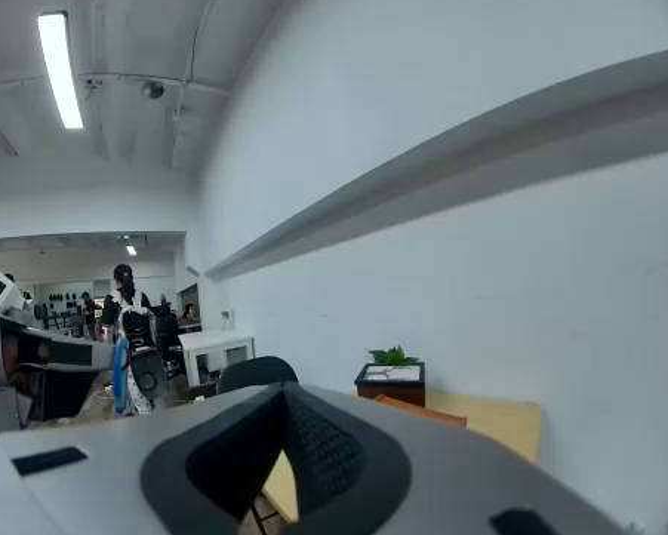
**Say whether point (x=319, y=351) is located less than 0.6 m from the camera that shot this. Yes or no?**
no

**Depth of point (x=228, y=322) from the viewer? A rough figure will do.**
Its depth is about 2.3 m.

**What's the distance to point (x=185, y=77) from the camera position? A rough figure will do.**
Roughly 1.5 m from the viewpoint.

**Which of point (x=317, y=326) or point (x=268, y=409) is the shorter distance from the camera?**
Point (x=268, y=409), I think.

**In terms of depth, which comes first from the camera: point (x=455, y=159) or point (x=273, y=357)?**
Point (x=455, y=159), by the look of it.

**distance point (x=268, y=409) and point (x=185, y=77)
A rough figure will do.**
Somewhere around 2.7 m.

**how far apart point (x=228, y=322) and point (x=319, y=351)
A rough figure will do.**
The distance is about 1.5 m.

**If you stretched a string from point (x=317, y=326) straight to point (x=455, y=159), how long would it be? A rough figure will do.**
~1.0 m

